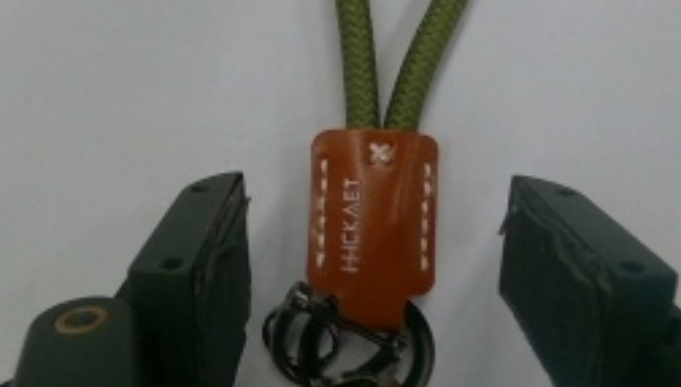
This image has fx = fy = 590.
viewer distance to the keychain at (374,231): 11 cm
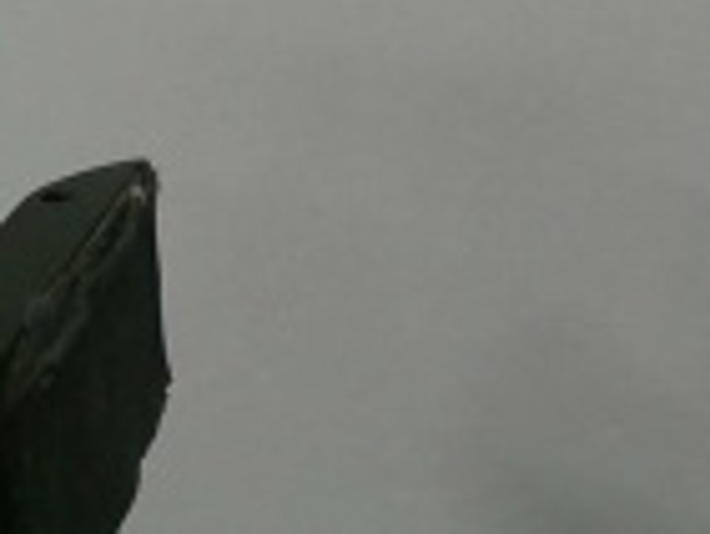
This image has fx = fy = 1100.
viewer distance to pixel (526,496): 14 cm
